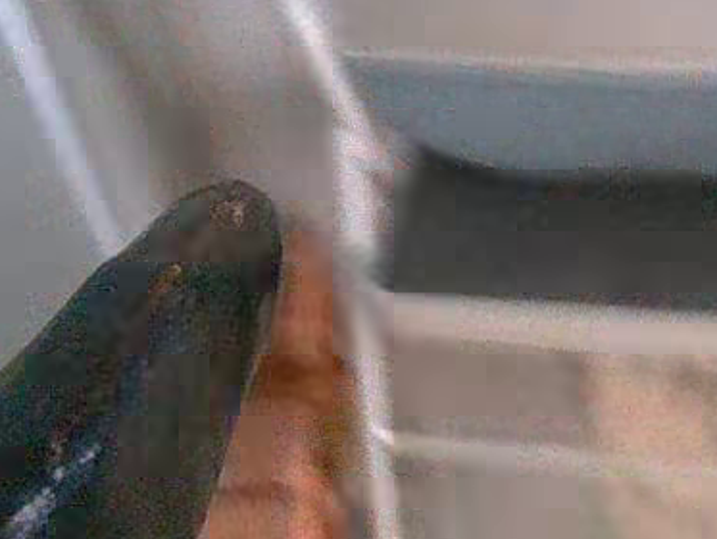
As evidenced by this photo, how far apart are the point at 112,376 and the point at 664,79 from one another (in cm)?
42.8

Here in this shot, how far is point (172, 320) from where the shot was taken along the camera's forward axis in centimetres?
7.4

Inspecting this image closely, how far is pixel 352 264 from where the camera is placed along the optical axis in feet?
2.03

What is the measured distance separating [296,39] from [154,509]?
0.42 meters

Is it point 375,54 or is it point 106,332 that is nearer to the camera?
point 106,332

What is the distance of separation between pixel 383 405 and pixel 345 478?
13.6cm

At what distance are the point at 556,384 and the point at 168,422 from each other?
982 millimetres

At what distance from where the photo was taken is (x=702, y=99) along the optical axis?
43.9 cm

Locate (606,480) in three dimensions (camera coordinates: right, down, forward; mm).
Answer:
(286, 242, 893)

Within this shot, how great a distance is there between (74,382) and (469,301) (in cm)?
53.3

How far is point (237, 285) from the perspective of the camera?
8.7cm

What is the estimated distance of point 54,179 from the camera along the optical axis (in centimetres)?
47.7

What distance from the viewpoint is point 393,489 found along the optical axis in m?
0.82

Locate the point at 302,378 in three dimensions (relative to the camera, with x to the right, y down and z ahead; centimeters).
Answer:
(-5.6, 11.3, 85.4)

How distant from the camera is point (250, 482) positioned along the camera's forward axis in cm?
73.7

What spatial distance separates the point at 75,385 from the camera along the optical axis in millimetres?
66

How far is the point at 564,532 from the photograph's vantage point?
33.87 inches

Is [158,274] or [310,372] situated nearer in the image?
[158,274]

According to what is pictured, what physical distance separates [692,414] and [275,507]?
1.730 feet

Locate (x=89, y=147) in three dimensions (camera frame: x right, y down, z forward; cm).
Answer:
(-16.5, -7.6, 49.9)

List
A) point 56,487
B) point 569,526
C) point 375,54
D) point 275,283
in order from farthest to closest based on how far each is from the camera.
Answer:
point 569,526 > point 375,54 > point 275,283 > point 56,487

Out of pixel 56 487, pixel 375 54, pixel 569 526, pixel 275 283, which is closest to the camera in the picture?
pixel 56 487

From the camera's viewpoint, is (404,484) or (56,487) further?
(404,484)
